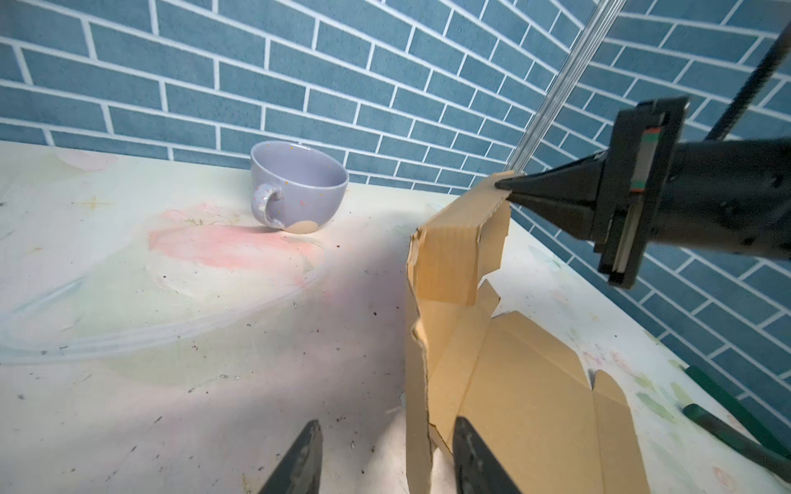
Q1. Relative to where the hand is now, is the cardboard near (492, 371) left or right?
A1. Right.

Q2. distance from fingertips to the lavender speckled mug near (300, 196), in cm?
A2. 27.3 centimeters.

Q3. how far forward must the claw go to be level with the cardboard near (492, 371)
I need it in cm.
A3. 16.7 centimeters.

